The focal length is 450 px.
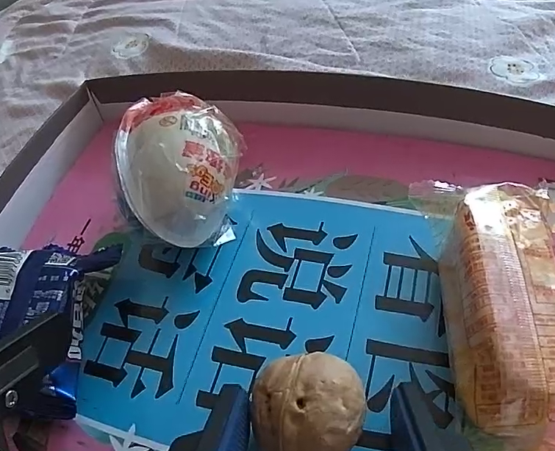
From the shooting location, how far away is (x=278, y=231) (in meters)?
0.185

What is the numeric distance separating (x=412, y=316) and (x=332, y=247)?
4.3cm

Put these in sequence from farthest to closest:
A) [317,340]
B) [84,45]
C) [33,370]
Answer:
[84,45] > [317,340] > [33,370]

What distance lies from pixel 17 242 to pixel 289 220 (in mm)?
141

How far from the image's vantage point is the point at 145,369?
153 millimetres

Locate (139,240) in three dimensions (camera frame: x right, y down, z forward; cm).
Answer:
(-6.2, 0.6, 19.5)

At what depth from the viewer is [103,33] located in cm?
36.4

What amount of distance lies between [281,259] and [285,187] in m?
0.040

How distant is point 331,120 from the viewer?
0.727 feet

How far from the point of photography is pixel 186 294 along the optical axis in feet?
0.564

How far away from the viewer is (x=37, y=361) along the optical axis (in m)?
0.121

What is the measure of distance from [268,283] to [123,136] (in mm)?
80

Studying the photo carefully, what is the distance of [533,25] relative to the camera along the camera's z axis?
0.926 ft

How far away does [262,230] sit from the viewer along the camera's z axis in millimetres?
187

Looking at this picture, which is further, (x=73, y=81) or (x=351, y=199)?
(x=73, y=81)

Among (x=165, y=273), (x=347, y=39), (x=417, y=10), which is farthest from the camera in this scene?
(x=417, y=10)

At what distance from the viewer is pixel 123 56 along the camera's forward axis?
1.047 feet

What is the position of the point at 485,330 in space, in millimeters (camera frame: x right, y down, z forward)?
(58, 29, 115)

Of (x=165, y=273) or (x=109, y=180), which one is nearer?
(x=165, y=273)

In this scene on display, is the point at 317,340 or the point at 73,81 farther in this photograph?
the point at 73,81

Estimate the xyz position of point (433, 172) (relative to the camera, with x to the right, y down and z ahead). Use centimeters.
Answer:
(7.0, -2.5, 19.6)

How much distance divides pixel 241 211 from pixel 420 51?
16.2 centimetres

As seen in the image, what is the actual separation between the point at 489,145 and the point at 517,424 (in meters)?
0.140
